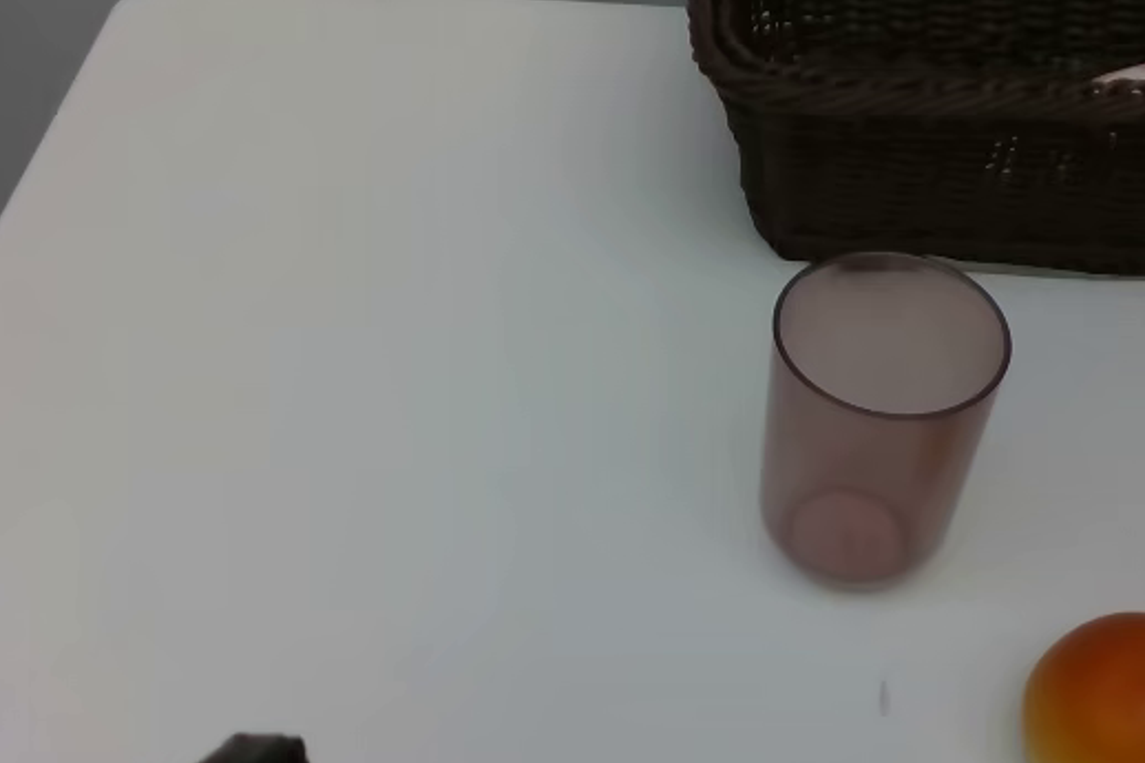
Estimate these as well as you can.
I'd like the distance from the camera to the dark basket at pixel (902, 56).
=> Around 64.9 cm.
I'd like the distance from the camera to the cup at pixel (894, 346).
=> Around 43.5 cm.
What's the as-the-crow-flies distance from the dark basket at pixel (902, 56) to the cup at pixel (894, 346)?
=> Around 26.4 cm.
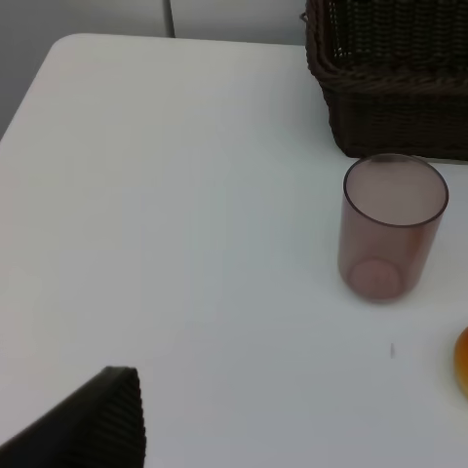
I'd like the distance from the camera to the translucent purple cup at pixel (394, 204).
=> Around 44.0 cm.
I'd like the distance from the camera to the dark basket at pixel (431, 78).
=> Around 47.2 cm.
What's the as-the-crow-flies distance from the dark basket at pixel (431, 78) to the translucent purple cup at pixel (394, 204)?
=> Around 11.1 cm.
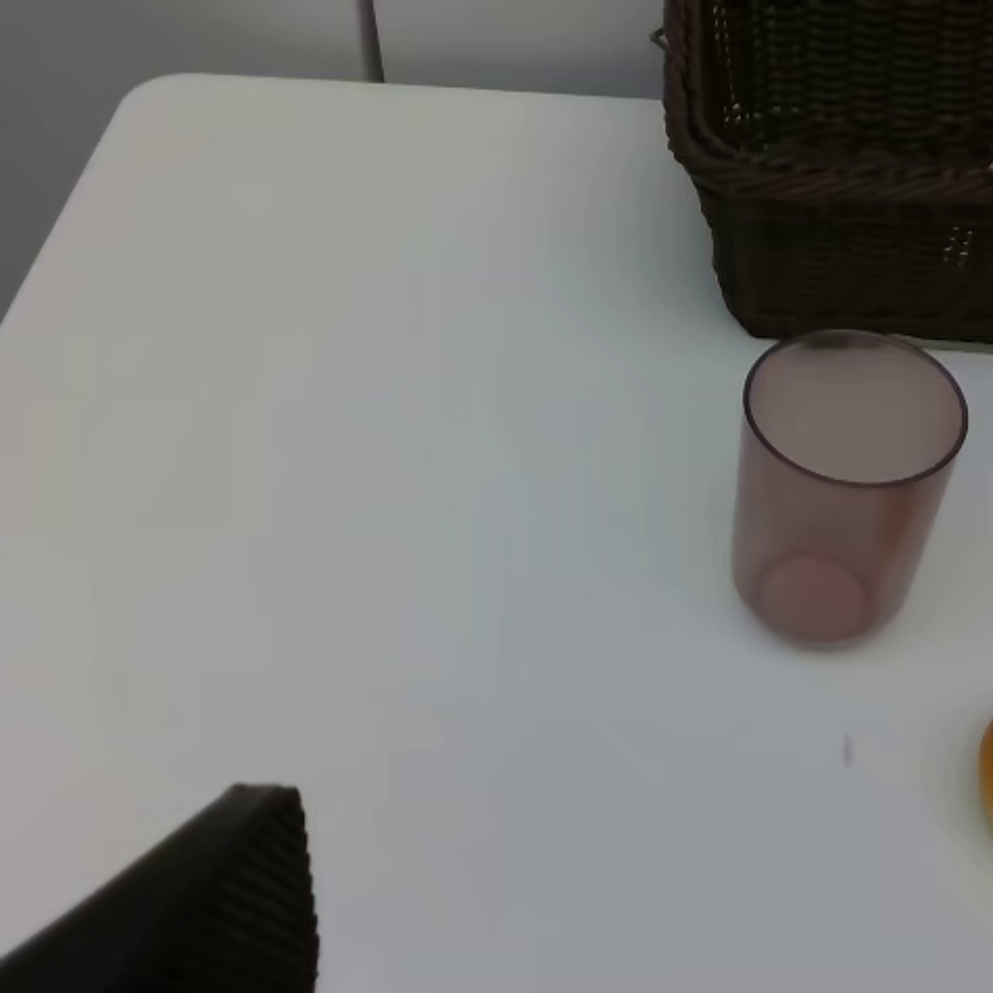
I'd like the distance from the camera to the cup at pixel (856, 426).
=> Around 43.8 cm.
